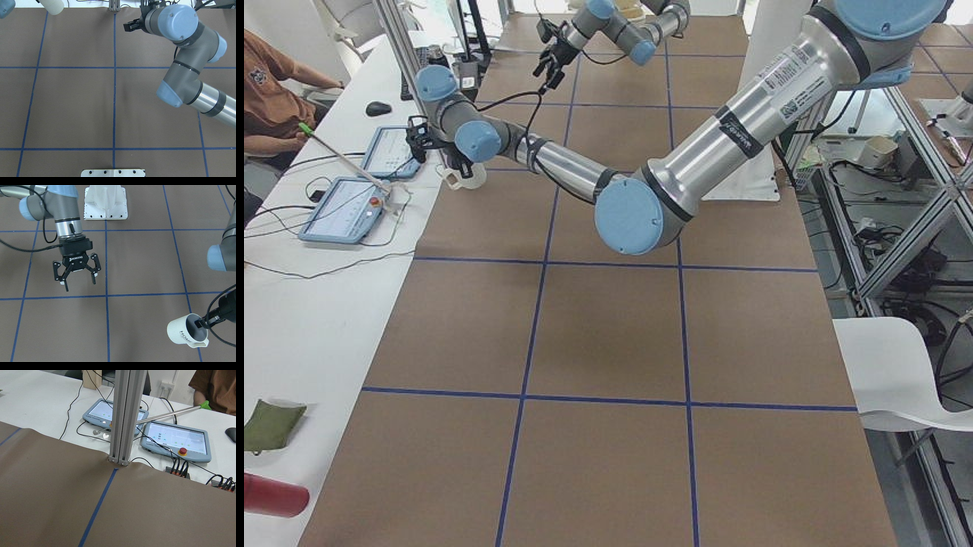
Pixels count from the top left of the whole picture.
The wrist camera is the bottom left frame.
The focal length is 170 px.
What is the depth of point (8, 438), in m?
0.60
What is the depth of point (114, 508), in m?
0.45
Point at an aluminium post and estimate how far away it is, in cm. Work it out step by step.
Position in the image: (124, 418)
Endpoints: (112, 413), (137, 418)
Span in pixels = sqrt((137 - 112)^2 + (418 - 413)^2) = 25 px
Real span: about 6.3 cm
Distance from the camera = focal length * real span / span in pixels = 170 * 6.3 / 25 = 42.8 cm
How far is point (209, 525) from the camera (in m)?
0.44
